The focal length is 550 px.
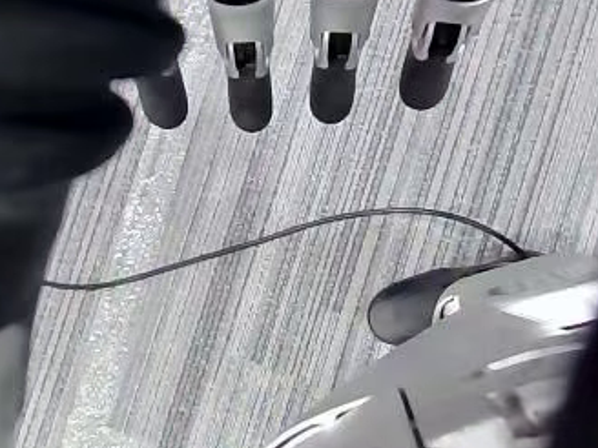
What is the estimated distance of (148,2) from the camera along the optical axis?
58 millimetres

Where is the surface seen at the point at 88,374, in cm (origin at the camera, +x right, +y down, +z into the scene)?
(-24.1, 17.2, 61.4)

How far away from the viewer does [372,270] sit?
0.579m

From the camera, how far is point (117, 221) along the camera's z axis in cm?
62.4

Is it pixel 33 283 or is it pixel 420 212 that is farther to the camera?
pixel 420 212

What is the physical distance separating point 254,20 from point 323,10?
18 mm

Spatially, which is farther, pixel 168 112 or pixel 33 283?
pixel 168 112

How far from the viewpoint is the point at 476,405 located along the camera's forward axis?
0.161 meters

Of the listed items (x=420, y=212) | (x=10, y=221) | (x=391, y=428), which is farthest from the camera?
(x=420, y=212)

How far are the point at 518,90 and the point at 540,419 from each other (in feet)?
1.611

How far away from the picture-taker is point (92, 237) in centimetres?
62.7

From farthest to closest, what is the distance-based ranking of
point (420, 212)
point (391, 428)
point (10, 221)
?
point (420, 212) > point (391, 428) > point (10, 221)

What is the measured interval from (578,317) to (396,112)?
0.297m

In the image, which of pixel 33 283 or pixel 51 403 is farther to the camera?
pixel 51 403

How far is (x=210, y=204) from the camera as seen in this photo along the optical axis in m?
0.610

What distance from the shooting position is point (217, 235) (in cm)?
60.5

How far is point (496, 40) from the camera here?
58.3 cm

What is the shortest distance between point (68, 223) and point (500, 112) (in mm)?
490

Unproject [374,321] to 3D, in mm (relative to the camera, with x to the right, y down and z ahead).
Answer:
(74, 98, 572)

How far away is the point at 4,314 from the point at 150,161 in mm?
583

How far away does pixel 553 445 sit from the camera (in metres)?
0.103

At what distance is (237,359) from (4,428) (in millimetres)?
534

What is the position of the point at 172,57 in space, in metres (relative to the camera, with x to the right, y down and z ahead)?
(-0.015, -0.020, 0.065)
